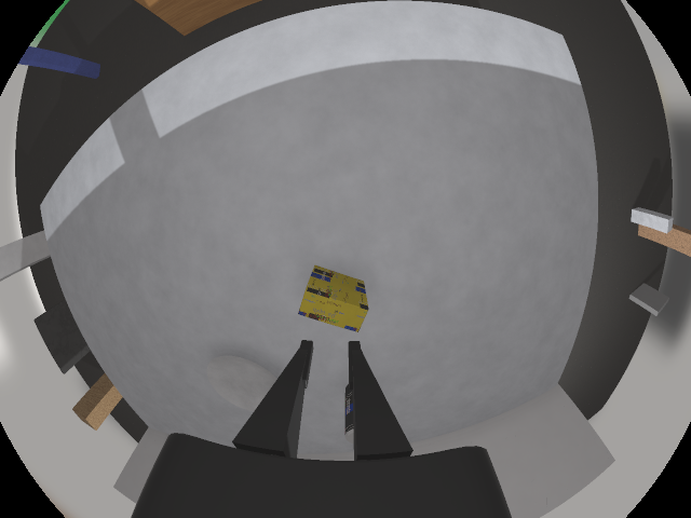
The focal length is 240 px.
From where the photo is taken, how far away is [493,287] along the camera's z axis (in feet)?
1.201

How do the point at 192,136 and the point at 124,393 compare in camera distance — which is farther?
the point at 124,393

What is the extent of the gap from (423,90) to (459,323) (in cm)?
39.2

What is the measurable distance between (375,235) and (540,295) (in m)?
0.380

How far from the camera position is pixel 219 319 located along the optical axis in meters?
0.388

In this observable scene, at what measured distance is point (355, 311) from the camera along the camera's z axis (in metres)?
0.278

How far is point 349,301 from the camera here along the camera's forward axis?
28.1 centimetres

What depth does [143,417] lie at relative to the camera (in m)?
0.565

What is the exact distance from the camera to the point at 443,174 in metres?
0.310

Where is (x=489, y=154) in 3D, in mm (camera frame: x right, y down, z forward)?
(224, -162, 298)

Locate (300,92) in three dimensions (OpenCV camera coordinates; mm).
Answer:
(-63, -236, 275)

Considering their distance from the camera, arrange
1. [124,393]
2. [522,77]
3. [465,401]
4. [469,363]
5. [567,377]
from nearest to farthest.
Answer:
[522,77] < [469,363] < [465,401] < [124,393] < [567,377]

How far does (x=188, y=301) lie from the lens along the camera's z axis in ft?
1.241

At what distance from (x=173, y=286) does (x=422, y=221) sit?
1.497 feet

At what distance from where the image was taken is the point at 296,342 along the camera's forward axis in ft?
1.310

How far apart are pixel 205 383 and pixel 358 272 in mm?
464

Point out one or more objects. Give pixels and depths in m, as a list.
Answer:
- box [335, 299]: 0.274 m
